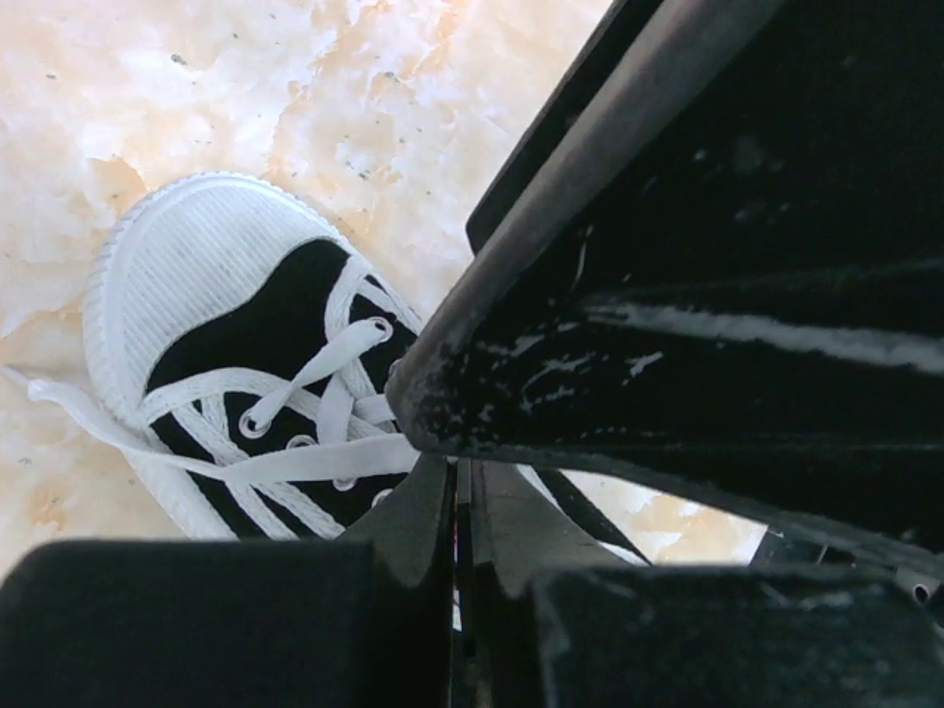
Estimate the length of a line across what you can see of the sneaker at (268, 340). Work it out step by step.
Physical span ≈ 9.2 cm
Opposite edges: (143, 484), (350, 246)
Span in the image = sqrt((350 - 143)^2 + (484 - 246)^2) = 315 px
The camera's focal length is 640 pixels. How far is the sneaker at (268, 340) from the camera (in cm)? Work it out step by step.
Depth = focal length * physical span / span in the image = 640 * 9.2 / 315 = 18.7 cm
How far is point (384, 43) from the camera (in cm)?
27.9
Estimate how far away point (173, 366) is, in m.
0.175
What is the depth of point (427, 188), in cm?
26.4
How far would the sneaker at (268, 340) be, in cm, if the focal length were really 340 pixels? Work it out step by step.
Depth = focal length * physical span / span in the image = 340 * 9.2 / 315 = 9.9 cm
